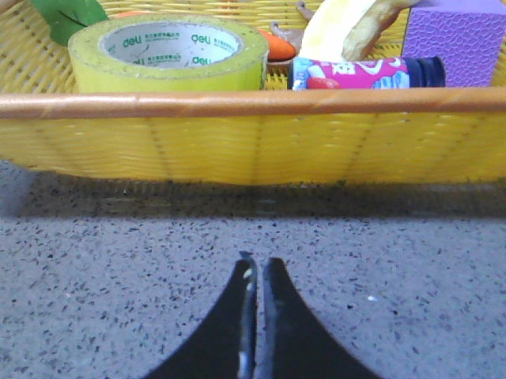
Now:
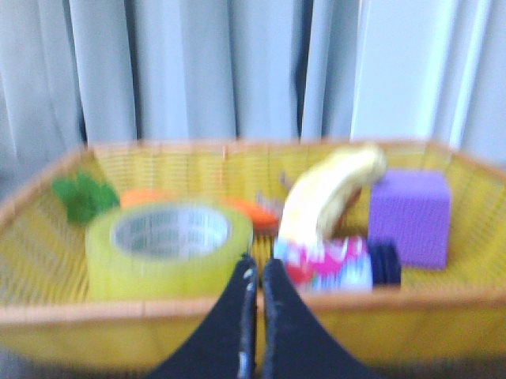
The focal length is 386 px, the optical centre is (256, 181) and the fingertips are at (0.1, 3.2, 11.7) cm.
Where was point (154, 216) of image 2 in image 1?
[150, 31]
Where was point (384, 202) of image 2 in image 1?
[428, 18]
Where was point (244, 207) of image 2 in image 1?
[257, 29]
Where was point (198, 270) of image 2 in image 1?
[205, 75]
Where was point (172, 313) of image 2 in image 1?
[172, 102]
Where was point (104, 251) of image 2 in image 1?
[91, 54]
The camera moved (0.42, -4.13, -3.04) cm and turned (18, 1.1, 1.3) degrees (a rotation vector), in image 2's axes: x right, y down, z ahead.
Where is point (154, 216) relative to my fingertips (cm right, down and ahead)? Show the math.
Same point in image 1: (150, 31)
Lens distortion: small
Corrected for the turn = (150, 31) rotated by (-18, -1.1, -1.3) degrees = (147, 161)
Disparity in y = 161 - 216 = -55 px
Pixels from centre = 161 - 181 = -20 px
Depth = (focal length * move down - pixels from centre * move ahead) / disparity = (386 * (-4.13) - (-20) * (-3.04)) / (-55) = (-1594.18 - 60.8) / (-55) = -1654.98 / (-55) = 30.1 cm
Right of the camera = (x - centre x) * depth / focal length = (154 - 256) * 30.1 / 386 = -8.0 cm
Down from the camera = (y - centre y) * depth / focal length = (216 - 181) * 30.1 / 386 = 2.7 cm
From the fingertips = (right, down, depth) - fingertips = (-8.0, 2.7, 30.1) - (0.1, 3.2, 11.7) = (-8.1, -0.5, 18.4) cm
Would the fingertips close on that exact spot? no
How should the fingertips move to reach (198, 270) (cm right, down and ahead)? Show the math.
Same point in image 1: (205, 75)
Lens distortion: small
Corrected for the turn = (205, 75) rotated by (-18, -1.1, -1.3) degrees = (198, 200)
Disparity in y = 200 - 270 = -70 px
Pixels from centre = 200 - 181 = 19 px
Depth = (focal length * move down - pixels from centre * move ahead) / disparity = (386 * (-4.13) - 19 * (-3.04)) / (-70) = (-1594.18 - (-57.76)) / (-70) = -1536.42 / (-70) = 21.9 cm
Right of the camera = (x - centre x) * depth / focal length = (198 - 256) * 21.9 / 386 = -3.3 cm
Down from the camera = (y - centre y) * depth / focal length = (270 - 181) * 21.9 / 386 = 5.0 cm
From the fingertips = (right, down, depth) - fingertips = (-3.3, 5.0, 21.9) - (0.1, 3.2, 11.7) = (-3.4, 1.8, 10.2) cm
Would the fingertips close on that exact spot? no
